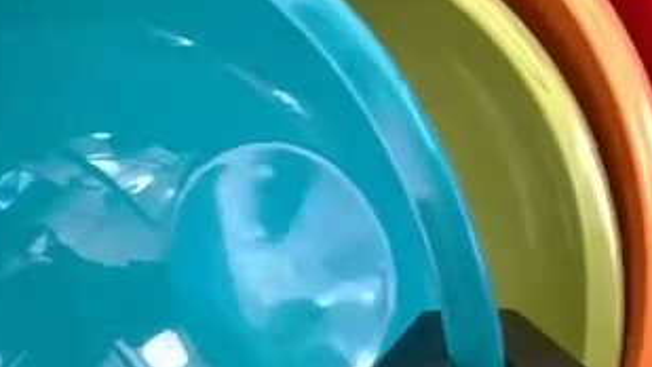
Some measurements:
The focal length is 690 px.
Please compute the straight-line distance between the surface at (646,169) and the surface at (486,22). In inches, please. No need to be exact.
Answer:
2
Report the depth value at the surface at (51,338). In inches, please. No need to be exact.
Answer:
6
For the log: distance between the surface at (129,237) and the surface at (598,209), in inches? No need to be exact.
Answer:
4
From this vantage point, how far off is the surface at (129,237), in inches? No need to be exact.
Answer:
7
